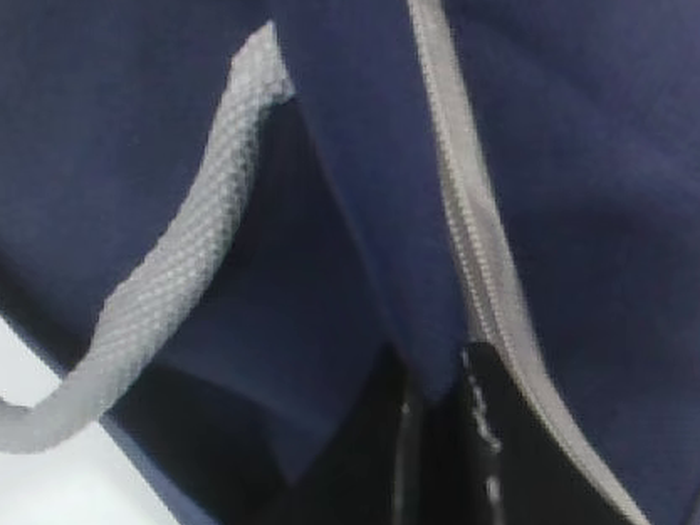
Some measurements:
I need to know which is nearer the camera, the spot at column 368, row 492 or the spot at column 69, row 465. The closer one is the spot at column 368, row 492.
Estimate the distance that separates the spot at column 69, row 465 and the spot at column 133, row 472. 22 mm or so.
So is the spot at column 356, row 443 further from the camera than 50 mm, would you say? yes
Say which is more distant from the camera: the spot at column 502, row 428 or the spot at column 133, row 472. The spot at column 133, row 472 is the more distant one.
